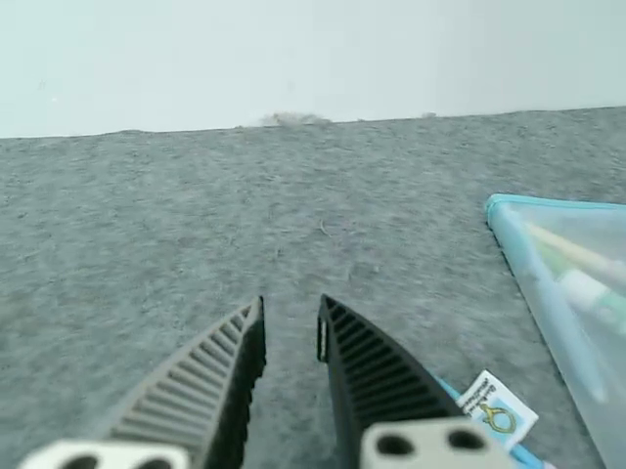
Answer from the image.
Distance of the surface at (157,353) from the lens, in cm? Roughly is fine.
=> 22cm
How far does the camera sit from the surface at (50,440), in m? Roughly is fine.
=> 0.19m
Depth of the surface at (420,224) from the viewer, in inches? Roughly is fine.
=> 12in
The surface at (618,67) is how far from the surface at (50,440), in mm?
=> 588mm
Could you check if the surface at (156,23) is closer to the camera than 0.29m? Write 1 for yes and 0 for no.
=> 0
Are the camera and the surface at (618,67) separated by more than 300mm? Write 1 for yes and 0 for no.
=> 1
